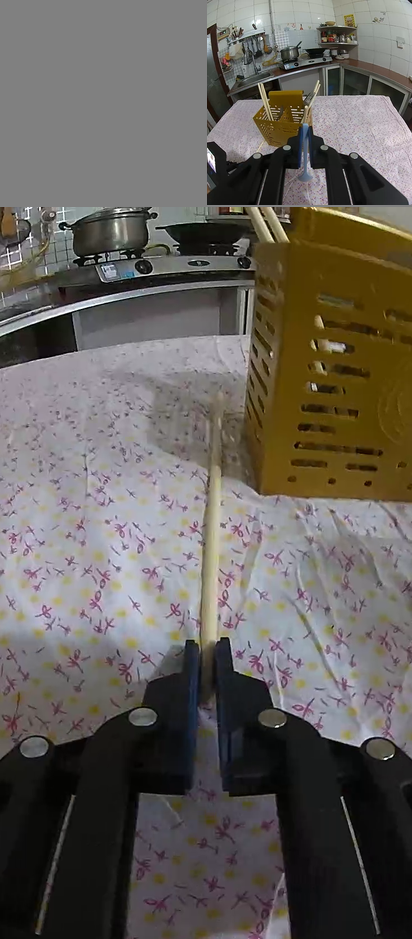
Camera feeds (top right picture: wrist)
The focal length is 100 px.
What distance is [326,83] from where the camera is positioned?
1.372 meters

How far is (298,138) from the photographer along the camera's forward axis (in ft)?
0.299

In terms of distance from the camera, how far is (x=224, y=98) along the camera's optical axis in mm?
1201

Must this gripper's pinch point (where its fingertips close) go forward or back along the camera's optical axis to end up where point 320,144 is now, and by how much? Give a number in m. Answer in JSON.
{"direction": "back", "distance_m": 0.044}

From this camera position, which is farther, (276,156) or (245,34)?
(245,34)

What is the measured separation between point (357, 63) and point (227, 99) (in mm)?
2255

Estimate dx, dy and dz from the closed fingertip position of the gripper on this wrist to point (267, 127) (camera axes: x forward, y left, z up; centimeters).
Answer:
(11.1, 10.8, -3.0)

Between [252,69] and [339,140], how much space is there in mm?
1489

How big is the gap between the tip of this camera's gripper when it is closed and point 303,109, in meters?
0.152

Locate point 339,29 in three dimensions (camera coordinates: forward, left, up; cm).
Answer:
(139.2, -57.9, 136.5)

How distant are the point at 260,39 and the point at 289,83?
0.849 meters

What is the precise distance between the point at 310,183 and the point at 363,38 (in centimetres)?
194.2

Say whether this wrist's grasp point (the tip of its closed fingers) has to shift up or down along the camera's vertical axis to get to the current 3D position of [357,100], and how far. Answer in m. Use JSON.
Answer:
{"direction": "up", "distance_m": 0.049}

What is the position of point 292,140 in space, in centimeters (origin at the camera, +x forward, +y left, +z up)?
(9.0, 1.6, -3.7)

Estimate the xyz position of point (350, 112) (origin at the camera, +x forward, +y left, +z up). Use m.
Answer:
(0.407, -0.186, -0.043)

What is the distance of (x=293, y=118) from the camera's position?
0.998 feet

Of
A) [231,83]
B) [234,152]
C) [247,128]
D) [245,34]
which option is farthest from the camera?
[231,83]

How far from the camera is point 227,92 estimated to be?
118.1 centimetres

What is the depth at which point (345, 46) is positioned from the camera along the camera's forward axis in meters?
1.632

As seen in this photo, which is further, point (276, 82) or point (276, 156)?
point (276, 82)

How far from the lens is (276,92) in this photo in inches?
10.71

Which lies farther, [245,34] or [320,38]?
[320,38]

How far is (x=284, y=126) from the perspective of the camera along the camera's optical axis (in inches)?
8.70

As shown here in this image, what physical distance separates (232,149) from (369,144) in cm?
51.6

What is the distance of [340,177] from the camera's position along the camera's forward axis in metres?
0.045

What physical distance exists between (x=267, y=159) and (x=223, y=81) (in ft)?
5.646

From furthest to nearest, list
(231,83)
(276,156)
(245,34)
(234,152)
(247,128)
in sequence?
(231,83) > (245,34) > (247,128) > (234,152) > (276,156)
